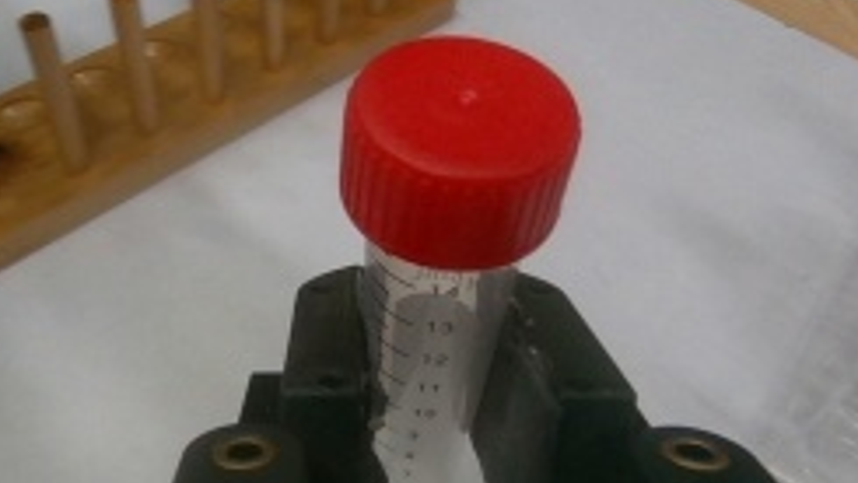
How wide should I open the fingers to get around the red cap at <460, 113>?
1.7 cm
